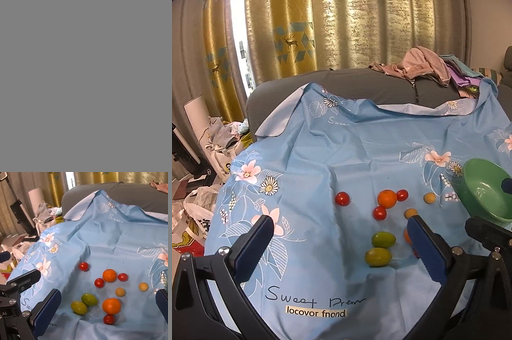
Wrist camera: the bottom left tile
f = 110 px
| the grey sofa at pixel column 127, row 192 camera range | 21.3 inches |
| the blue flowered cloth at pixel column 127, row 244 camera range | 16.1 inches |
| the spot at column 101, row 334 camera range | 8.2 inches |
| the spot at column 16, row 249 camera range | 27.6 inches |
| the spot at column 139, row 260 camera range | 14.1 inches |
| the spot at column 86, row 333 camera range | 8.4 inches |
